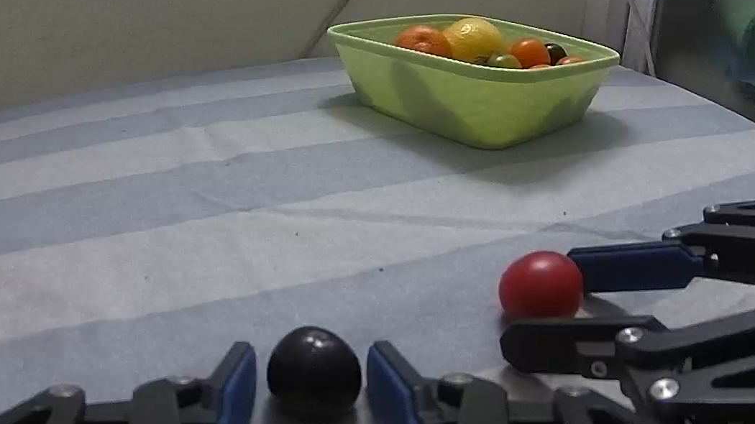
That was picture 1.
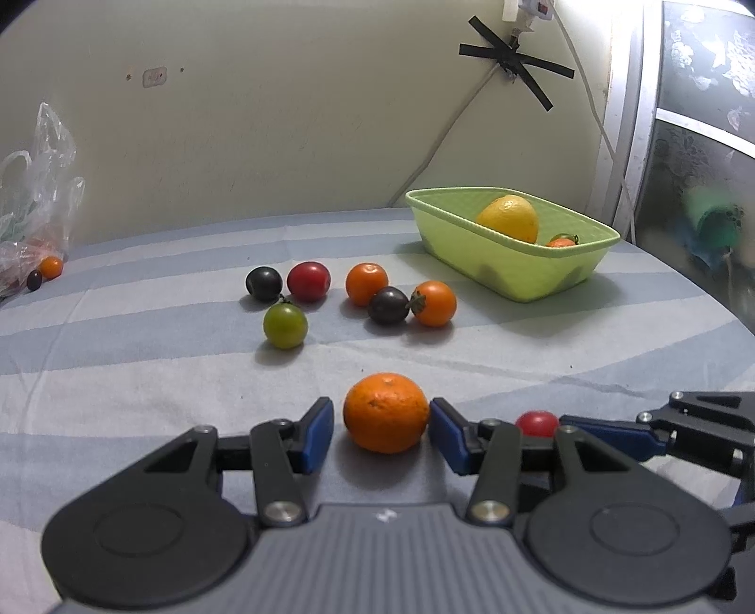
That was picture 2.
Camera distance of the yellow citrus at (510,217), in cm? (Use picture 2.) Close to 27.2 centimeters.
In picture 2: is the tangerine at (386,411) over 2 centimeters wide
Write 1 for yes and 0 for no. 1
